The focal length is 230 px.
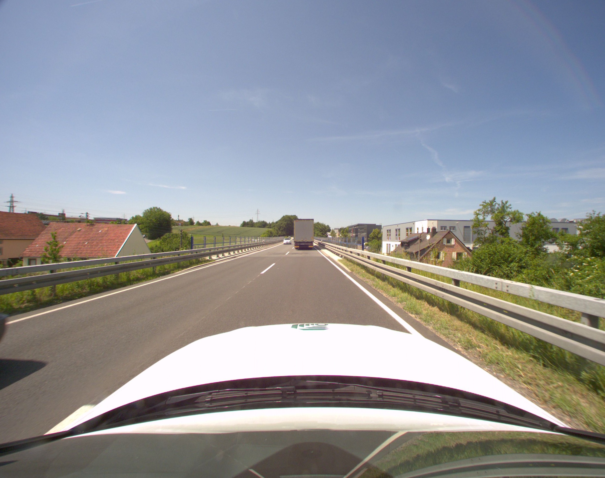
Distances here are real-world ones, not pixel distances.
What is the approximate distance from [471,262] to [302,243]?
19394mm

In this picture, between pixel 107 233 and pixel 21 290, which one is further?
pixel 107 233

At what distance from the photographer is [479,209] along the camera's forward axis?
20.7 m

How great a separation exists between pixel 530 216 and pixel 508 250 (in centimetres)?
289

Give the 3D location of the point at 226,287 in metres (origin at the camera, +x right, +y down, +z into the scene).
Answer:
(-2.60, 1.58, 7.29)

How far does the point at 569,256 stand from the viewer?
42.5 feet

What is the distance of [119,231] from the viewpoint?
4047cm

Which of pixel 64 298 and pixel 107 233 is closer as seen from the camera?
pixel 64 298

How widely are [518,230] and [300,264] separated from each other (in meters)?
16.9

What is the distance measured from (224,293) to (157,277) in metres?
4.84

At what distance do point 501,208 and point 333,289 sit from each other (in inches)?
782

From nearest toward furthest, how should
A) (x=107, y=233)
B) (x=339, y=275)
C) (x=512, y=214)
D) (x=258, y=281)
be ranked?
1. (x=258, y=281)
2. (x=339, y=275)
3. (x=512, y=214)
4. (x=107, y=233)

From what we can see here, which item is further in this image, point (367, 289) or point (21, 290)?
point (367, 289)

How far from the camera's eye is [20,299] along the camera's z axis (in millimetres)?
2863

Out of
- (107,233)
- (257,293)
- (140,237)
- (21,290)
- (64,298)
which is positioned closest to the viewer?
(21,290)

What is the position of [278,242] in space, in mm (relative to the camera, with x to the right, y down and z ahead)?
(-7436, 1273, 58804)

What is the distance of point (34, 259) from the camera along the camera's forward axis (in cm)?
320

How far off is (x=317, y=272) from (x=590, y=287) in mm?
11916

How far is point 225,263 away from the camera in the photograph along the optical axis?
48.0 ft

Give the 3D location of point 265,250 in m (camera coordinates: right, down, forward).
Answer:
(-5.34, 1.63, 29.13)

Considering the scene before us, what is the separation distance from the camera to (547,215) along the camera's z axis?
15476 millimetres

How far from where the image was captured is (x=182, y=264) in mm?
12179

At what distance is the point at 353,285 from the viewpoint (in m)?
7.24
